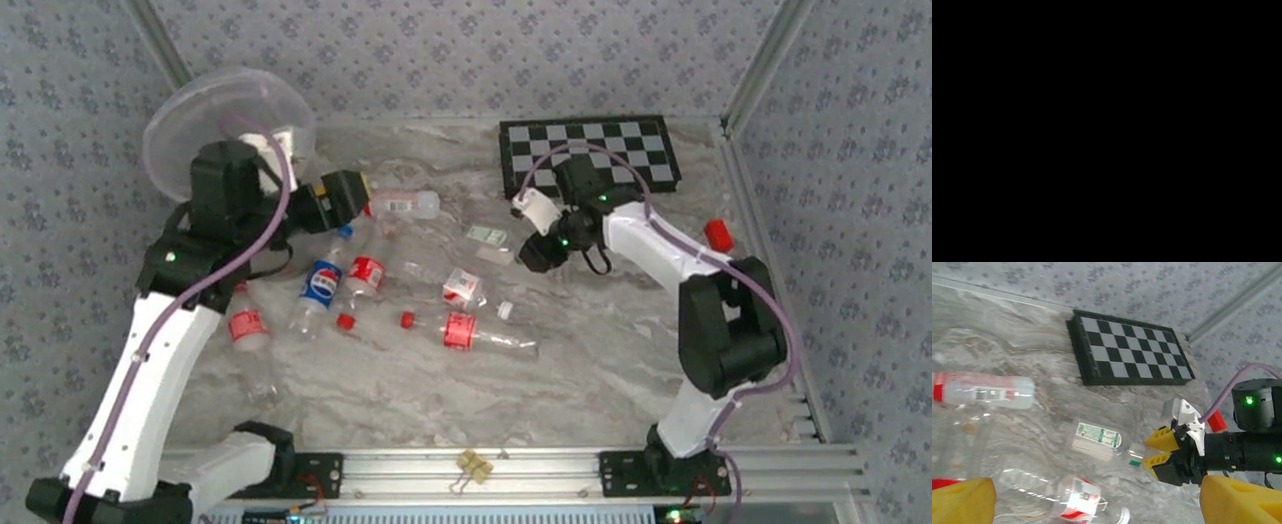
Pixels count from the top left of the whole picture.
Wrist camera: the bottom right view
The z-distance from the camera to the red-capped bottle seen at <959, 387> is 0.374 meters.
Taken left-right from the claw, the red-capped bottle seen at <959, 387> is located 0.200 meters to the left.
